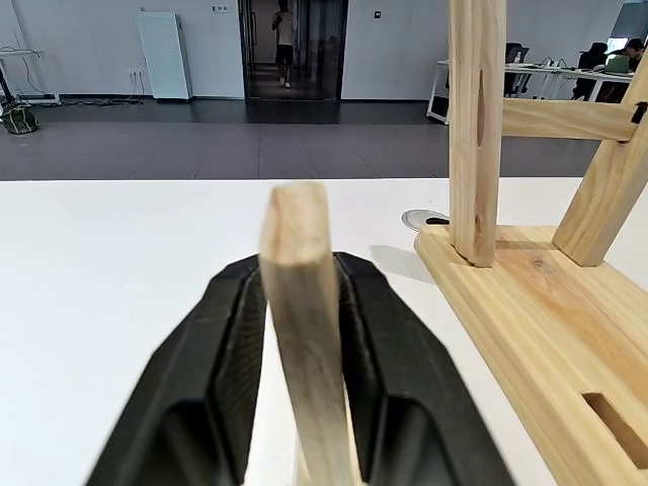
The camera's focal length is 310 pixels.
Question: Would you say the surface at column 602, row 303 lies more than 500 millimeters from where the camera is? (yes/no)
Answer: no

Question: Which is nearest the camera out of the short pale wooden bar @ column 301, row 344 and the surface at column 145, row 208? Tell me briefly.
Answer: Should be the short pale wooden bar @ column 301, row 344.

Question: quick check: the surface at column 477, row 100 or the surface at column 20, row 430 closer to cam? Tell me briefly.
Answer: the surface at column 20, row 430

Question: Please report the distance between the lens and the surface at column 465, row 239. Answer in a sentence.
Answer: That's 253 millimeters.

